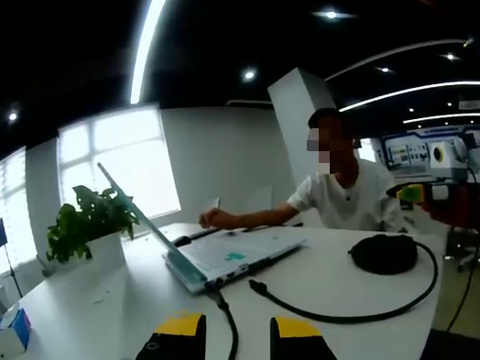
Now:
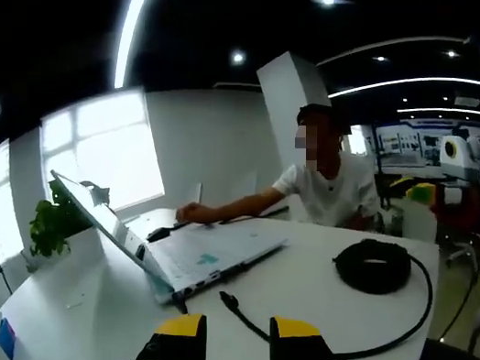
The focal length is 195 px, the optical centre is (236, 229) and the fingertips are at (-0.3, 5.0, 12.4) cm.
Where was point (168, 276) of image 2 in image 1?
[198, 269]
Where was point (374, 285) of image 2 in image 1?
[385, 267]
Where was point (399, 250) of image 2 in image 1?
[406, 239]
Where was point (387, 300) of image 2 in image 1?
[398, 278]
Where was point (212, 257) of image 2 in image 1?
[238, 255]
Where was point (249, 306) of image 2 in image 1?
[277, 291]
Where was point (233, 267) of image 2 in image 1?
[259, 261]
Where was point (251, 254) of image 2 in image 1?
[275, 250]
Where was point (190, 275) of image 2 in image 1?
[218, 269]
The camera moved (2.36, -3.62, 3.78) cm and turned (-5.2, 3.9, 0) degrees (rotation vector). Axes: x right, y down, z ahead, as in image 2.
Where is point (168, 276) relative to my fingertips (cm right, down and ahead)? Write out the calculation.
Match in image 1: (198, 269)
Lens distortion: small
Corrected for the turn = (198, 269) rotated by (5.2, -3.9, 0) degrees = (185, 251)
Disparity in y = 251 - 276 = -25 px
Pixels from centre = 251 - 229 = 22 px
Depth = (focal length * move down - pixels from centre * move ahead) / disparity = (195 * (-3.62) - 22 * 3.78) / (-25) = (-705.9 - 83.16) / (-25) = -789.06 / (-25) = 31.6 cm
Right of the camera ~ -11.9 cm
Down from the camera ~ 8.1 cm
From the fingertips = (right, down, depth) - fingertips = (-11.9, 8.1, 31.6) - (-0.3, 5.0, 12.4) = (-11.6, 3.1, 19.2) cm
Between the fingers? no
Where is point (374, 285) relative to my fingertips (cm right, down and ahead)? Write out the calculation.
Match in image 1: (385, 267)
Lens distortion: too large to triangulate
Estimated depth ~ 19.1 cm
Right of the camera ~ 17.1 cm
Down from the camera ~ 6.9 cm
From the fingertips = (right, down, depth) - fingertips = (17.1, 6.9, 19.1) - (-0.3, 5.0, 12.4) = (17.4, 1.9, 6.7) cm
Between the fingers? no
